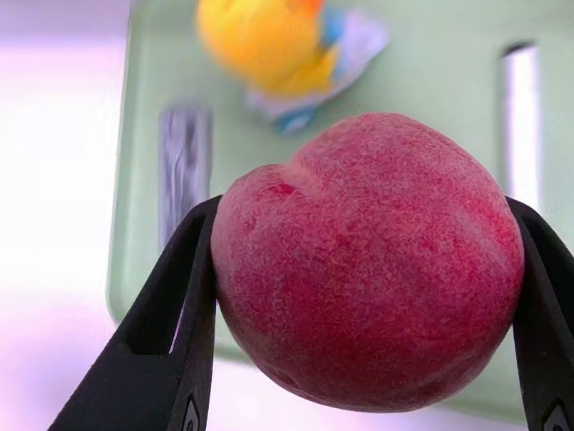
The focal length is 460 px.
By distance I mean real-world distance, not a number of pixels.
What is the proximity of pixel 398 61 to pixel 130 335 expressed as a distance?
0.855 feet

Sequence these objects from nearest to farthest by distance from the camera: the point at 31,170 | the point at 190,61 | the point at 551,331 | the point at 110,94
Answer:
1. the point at 551,331
2. the point at 190,61
3. the point at 110,94
4. the point at 31,170

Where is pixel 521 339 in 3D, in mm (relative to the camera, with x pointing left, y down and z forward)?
(-50, 26, 95)

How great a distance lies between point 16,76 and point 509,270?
44.0cm

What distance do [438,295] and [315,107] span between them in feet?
0.789

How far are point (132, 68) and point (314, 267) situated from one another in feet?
1.089

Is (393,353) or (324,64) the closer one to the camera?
(393,353)

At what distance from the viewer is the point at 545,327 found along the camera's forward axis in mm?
84

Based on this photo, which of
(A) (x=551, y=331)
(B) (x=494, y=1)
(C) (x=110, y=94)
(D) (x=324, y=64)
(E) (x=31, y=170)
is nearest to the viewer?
(A) (x=551, y=331)

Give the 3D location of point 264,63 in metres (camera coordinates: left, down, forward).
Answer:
(0.010, -0.071, 0.221)

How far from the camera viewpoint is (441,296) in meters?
0.082

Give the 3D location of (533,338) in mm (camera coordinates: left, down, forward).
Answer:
(-50, 25, 89)

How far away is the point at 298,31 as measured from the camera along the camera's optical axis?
0.216 m

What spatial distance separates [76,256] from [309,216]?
1.125 ft

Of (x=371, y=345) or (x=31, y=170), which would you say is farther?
(x=31, y=170)

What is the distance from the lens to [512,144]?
0.838ft

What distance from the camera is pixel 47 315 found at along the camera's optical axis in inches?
15.44

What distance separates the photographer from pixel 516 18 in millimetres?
269

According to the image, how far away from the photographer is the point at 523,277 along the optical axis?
3.77 inches

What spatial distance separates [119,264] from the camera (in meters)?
0.367

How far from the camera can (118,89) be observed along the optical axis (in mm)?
371

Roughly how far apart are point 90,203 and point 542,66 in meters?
0.336

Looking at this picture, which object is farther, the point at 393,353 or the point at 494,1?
the point at 494,1
